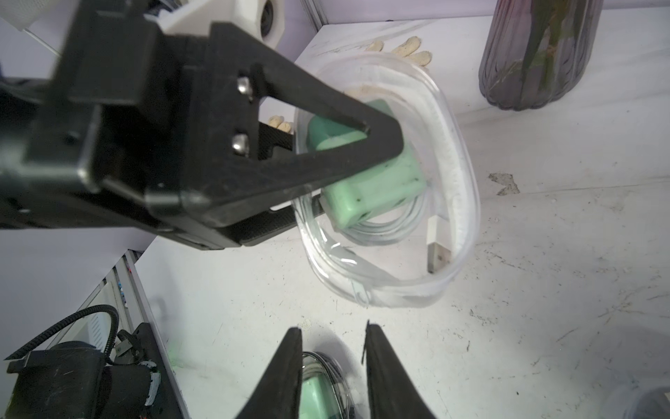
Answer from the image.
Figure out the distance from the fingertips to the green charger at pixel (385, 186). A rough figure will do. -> approximately 6 centimeters
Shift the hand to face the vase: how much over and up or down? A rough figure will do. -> right by 22 centimeters / up by 11 centimeters
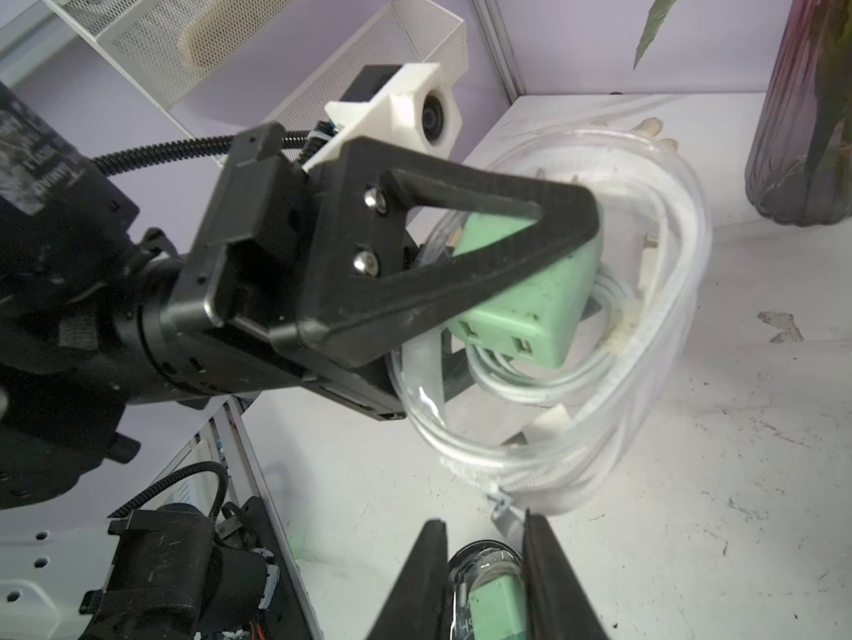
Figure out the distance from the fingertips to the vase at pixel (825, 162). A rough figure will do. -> approximately 38 centimeters
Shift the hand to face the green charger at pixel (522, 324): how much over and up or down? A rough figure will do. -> right by 1 centimeter / up by 4 centimeters
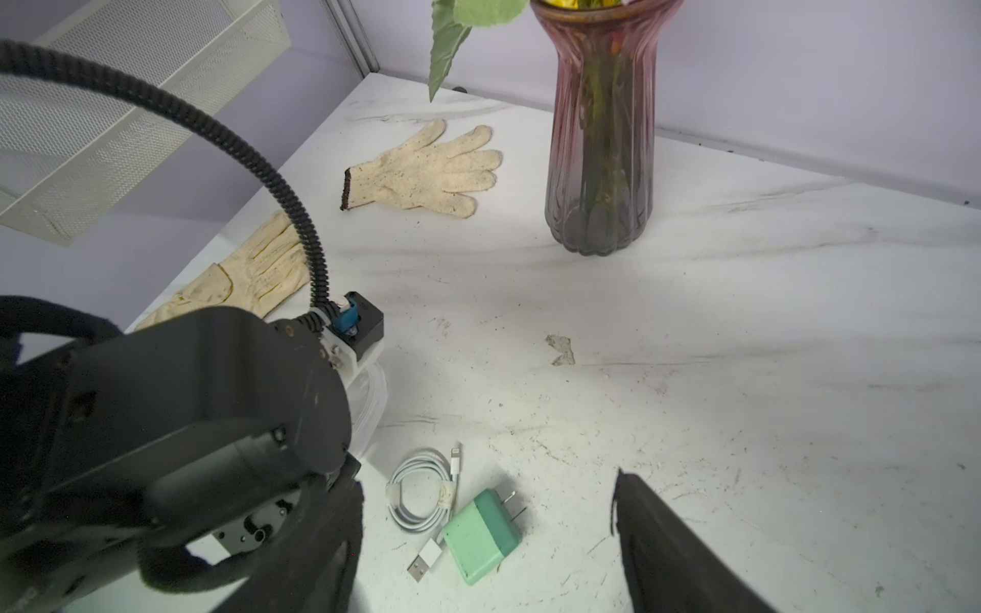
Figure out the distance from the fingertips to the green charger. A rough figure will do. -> approximately 19 centimeters
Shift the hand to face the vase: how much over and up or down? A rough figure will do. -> right by 9 centimeters / up by 6 centimeters
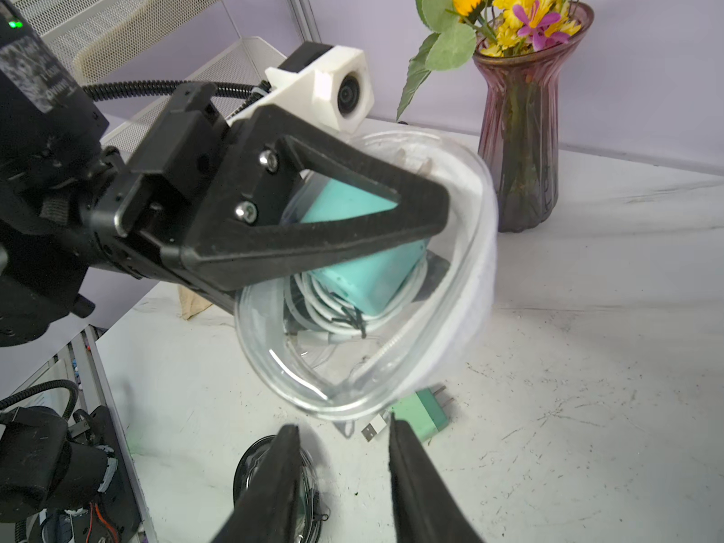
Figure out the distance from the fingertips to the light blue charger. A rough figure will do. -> approximately 5 centimeters
